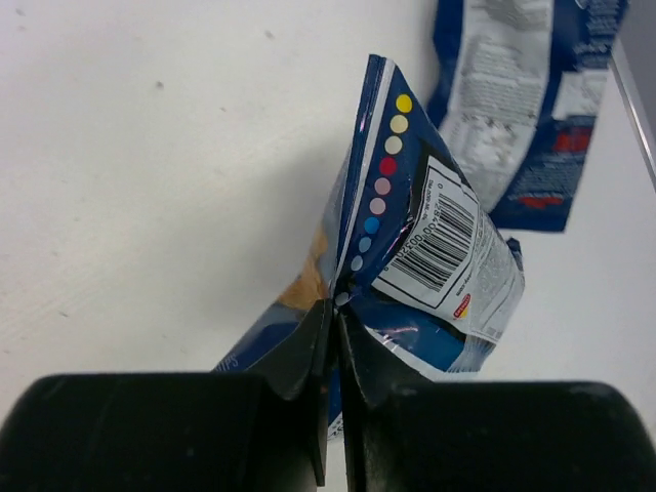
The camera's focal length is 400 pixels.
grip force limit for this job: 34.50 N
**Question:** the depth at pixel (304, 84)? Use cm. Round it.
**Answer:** roughly 26 cm

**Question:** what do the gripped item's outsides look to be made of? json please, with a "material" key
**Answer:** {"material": "thin, shiny plastic or foil film"}

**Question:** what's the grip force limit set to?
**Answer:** the grip force limit is 34.50 N.

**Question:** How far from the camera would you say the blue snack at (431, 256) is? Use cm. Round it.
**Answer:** roughly 16 cm

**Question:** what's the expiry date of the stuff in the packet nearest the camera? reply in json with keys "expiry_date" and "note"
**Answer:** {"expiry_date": null, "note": "can't tell from this photo"}

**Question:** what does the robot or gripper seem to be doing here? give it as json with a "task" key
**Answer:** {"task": "grasping a packet, maybe to pick it up or put it down"}

